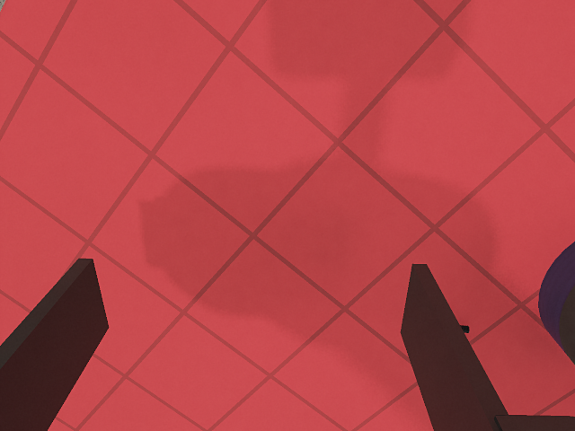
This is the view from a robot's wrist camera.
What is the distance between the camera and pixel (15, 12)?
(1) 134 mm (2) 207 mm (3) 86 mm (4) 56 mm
1
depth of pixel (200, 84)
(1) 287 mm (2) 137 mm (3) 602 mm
2
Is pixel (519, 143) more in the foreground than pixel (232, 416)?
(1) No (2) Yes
2
